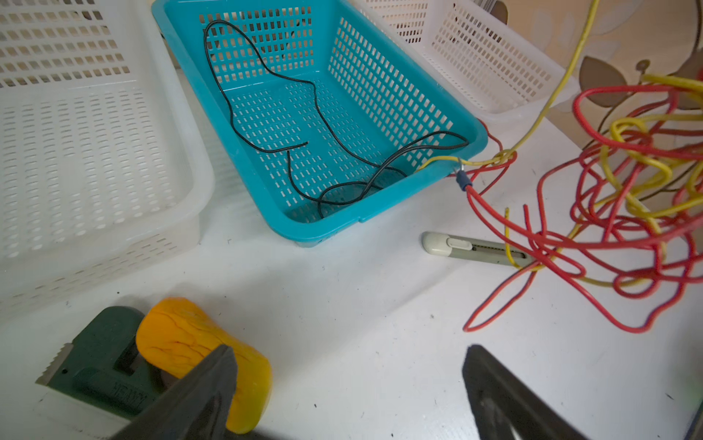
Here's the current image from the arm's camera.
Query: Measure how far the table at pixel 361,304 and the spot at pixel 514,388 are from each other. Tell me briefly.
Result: Just about 200 millimeters.
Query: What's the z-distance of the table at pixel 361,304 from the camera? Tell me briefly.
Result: Depth: 264 millimeters.
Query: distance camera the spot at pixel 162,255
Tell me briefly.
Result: 226 millimeters, roughly.
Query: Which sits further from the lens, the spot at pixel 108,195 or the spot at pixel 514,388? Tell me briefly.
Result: The spot at pixel 108,195, I'd say.
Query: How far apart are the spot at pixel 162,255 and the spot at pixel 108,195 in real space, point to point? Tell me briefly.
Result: Best guess: 113 millimeters.
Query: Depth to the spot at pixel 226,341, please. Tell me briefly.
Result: 191 millimeters.
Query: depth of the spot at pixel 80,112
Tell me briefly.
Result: Looks like 309 millimeters.
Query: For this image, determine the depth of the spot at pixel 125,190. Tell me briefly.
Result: Looks like 272 millimeters.
